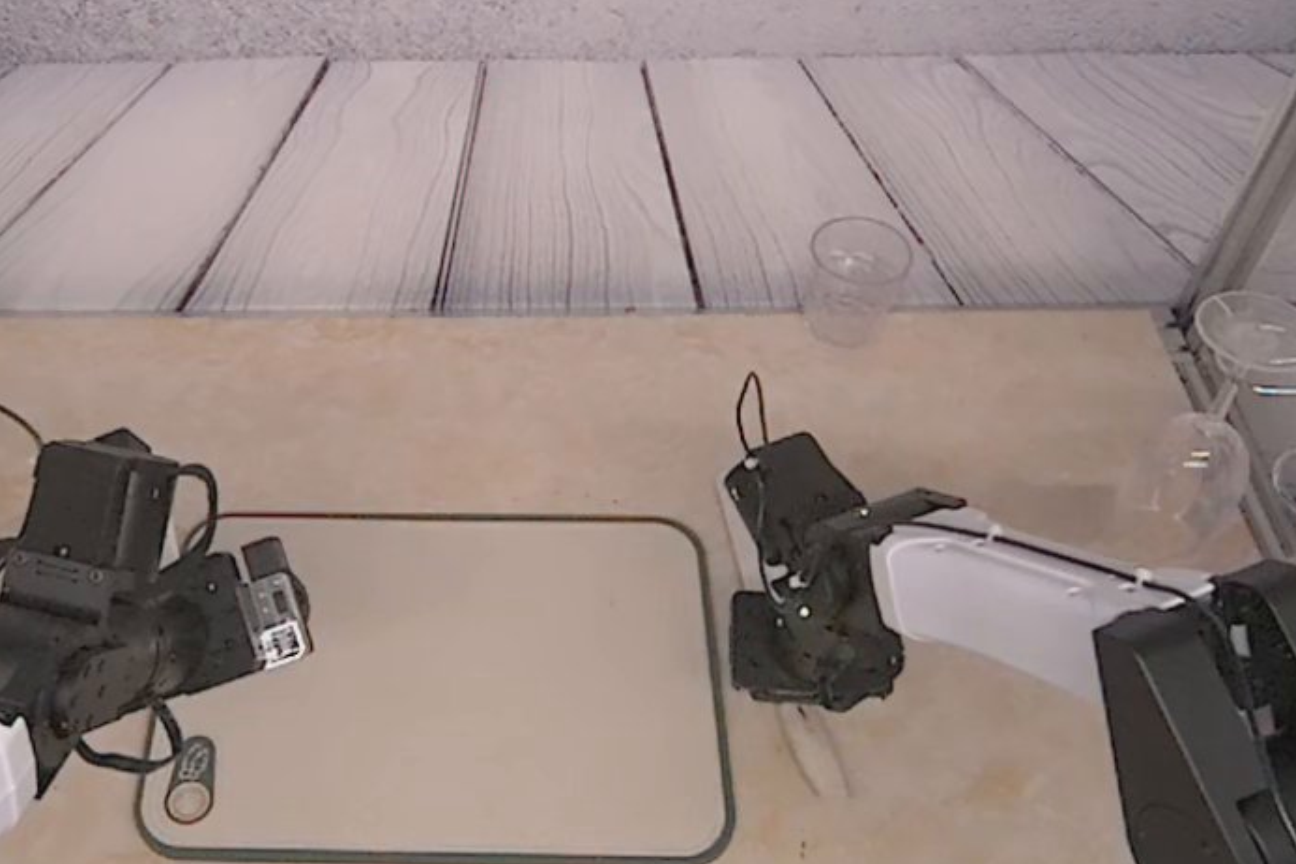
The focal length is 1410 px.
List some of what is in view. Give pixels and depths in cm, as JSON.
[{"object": "clear plastic measuring cup", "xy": [859, 260], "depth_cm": 122.1}]
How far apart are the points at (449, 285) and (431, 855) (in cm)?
52.4
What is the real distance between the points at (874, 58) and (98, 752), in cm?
77.7
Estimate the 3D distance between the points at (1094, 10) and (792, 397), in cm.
37.0
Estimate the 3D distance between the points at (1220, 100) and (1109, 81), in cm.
9.1
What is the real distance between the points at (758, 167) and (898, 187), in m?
0.123
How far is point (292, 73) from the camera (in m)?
1.090
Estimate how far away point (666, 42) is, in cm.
106.7
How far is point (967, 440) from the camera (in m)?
1.159
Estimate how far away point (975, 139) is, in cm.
114.2
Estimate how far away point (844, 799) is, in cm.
94.5
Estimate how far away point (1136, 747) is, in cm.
54.5
